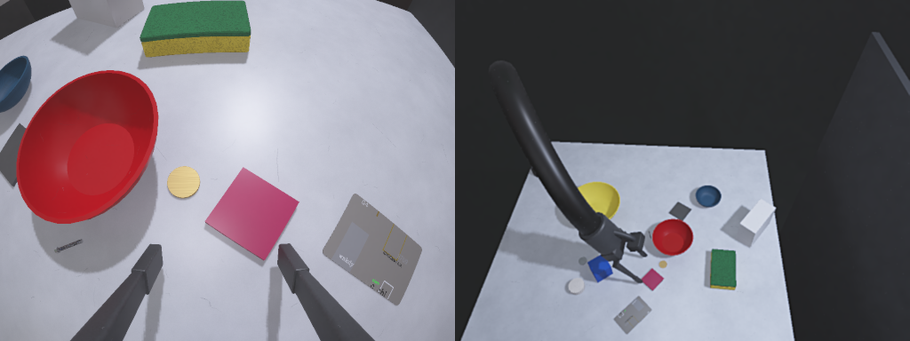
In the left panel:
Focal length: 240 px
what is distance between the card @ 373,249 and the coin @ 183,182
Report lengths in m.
Approx. 0.149 m.
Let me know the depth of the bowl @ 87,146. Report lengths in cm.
Approx. 16.9 cm.
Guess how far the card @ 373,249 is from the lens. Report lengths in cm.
Approx. 14.4 cm.
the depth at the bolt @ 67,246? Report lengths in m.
Approx. 0.139 m.
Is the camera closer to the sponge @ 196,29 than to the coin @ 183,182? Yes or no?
No.
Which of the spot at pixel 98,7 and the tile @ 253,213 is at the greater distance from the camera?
The spot at pixel 98,7.
